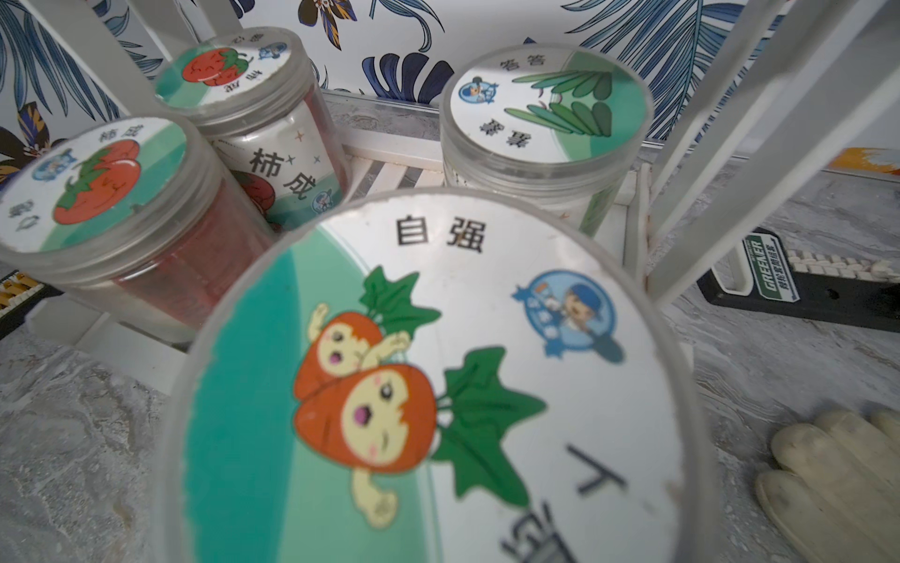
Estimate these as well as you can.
Q1. Need depth of the seed container @ (438, 390) from the camera. (Unit: centimetres) Reply in plain English. Not visible? Then just say 'n/a'.
A1. Roughly 6.4 cm from the viewpoint.

